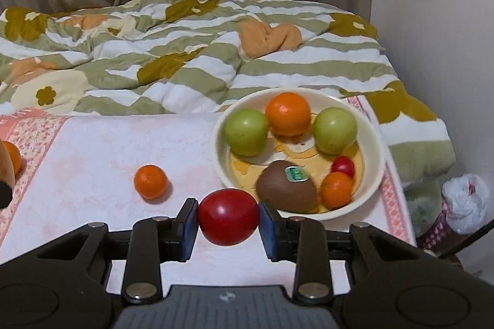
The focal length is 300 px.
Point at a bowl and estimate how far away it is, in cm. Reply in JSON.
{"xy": [378, 181], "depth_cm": 27.3}
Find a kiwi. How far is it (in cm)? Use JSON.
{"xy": [286, 187], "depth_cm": 26.8}
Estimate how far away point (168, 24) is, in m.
1.103
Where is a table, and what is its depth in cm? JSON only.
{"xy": [96, 145], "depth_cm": 38.1}
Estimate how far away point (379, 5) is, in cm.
108.4
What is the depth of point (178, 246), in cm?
9.6
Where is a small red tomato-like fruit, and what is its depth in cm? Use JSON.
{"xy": [228, 216], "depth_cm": 12.7}
